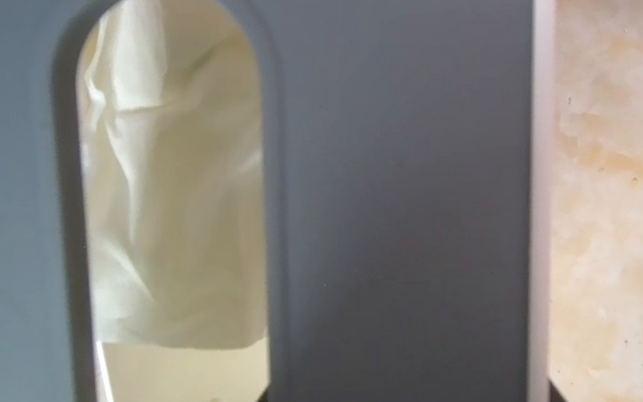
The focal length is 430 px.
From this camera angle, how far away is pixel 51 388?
0.263 ft

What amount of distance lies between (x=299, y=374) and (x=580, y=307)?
204 millimetres

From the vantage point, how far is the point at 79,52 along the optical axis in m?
0.072

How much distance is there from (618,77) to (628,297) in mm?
111

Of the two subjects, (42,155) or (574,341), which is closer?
(42,155)

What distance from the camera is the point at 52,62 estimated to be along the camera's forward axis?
0.070 meters

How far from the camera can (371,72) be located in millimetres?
62

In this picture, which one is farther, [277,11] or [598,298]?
[598,298]

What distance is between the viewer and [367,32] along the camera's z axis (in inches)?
2.41

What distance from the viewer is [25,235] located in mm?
76

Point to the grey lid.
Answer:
[383, 110]

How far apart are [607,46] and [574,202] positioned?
0.241 feet

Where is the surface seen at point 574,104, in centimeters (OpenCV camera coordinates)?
(12.2, -4.3, 18.5)

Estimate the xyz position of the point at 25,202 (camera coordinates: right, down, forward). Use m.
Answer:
(-0.044, 0.000, 0.075)

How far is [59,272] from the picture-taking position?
7.6 centimetres

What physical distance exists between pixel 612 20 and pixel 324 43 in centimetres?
18.2

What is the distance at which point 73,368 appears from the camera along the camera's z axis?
0.261 feet
